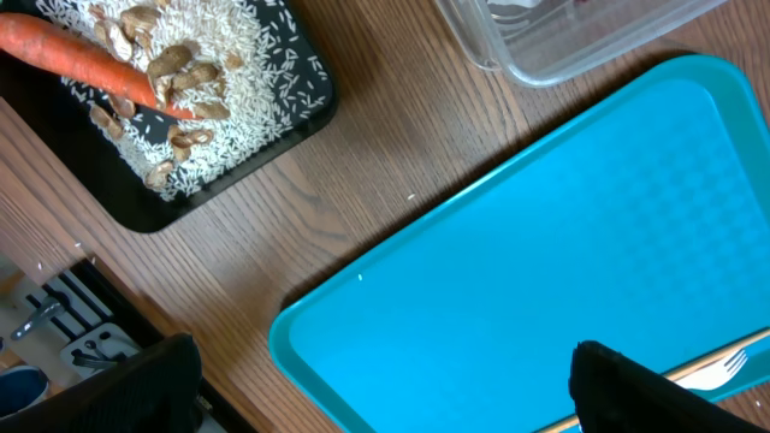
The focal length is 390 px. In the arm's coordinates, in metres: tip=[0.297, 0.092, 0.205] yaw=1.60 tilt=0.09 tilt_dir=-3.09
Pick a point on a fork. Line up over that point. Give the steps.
Fork: pixel (715, 374)
Going straight down, the gripper lands at: (386, 161)
Gap right in the picture ≈ 0.300 m
Gap up in the picture ≈ -0.188 m
Picture right, in the arm's axes = (cos(yaw), sin(yaw)) = (cos(1.60), sin(1.60)) = (-0.029, 1.000)
Picture up, in the arm's axes = (-sin(yaw), cos(yaw)) = (-1.000, -0.029)
Move = gap right × picture right + gap up × picture up = 0.300 × (-0.029, 1.000) + (-0.188) × (-1.000, -0.029) = (0.179, 0.305) m
New position = tip + move = (0.297, 0.092) + (0.179, 0.305) = (0.476, 0.397) m
Distance to move = √(0.179² + 0.305²) = 0.354 m
Lined up before the move (within 0.02 m)? 0.354 ≥ 0.02, so no
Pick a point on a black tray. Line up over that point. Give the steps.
Black tray: pixel (33, 90)
Going straight down, the gripper lands at: (386, 161)
Gap right in the picture ≈ -0.251 m
Gap up in the picture ≈ 0.050 m
Picture right, in the arm's axes = (cos(yaw), sin(yaw)) = (cos(1.60), sin(1.60)) = (-0.029, 1.000)
Picture up, in the arm's axes = (-sin(yaw), cos(yaw)) = (-1.000, -0.029)
Move = gap right × picture right + gap up × picture up = -0.251 × (-0.029, 1.000) + 0.050 × (-1.000, -0.029) = (-0.043, -0.252) m
New position = tip + move = (0.297, 0.092) + (-0.043, -0.252) = (0.254, -0.160) m
Distance to move = √((-0.043)² + (-0.252)²) = 0.256 m
Lined up before the move (within 0.02 m)? 0.256 ≥ 0.02, so no
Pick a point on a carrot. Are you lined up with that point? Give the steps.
Carrot: pixel (41, 43)
Going straight down, the gripper lands at: (386, 161)
Gap right in the picture ≈ -0.220 m
Gap up in the picture ≈ 0.079 m
Picture right, in the arm's axes = (cos(yaw), sin(yaw)) = (cos(1.60), sin(1.60)) = (-0.029, 1.000)
Picture up, in the arm's axes = (-sin(yaw), cos(yaw)) = (-1.000, -0.029)
Move = gap right × picture right + gap up × picture up = -0.220 × (-0.029, 1.000) + 0.079 × (-1.000, -0.029) = (-0.073, -0.222) m
New position = tip + move = (0.297, 0.092) + (-0.073, -0.222) = (0.224, -0.130) m
Distance to move = √((-0.073)² + (-0.222)²) = 0.234 m
Lined up (within 0.02 m)? 0.234 ≥ 0.02, so no
